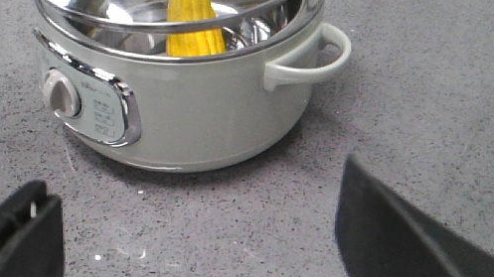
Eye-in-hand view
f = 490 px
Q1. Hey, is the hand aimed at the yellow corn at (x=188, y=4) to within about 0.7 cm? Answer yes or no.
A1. No

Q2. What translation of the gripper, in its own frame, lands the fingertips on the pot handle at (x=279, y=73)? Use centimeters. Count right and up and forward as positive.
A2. (5.9, -4.5, 21.9)

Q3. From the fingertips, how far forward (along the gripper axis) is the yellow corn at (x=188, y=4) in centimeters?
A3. 31.6

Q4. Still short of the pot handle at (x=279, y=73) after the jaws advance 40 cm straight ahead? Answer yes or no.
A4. No

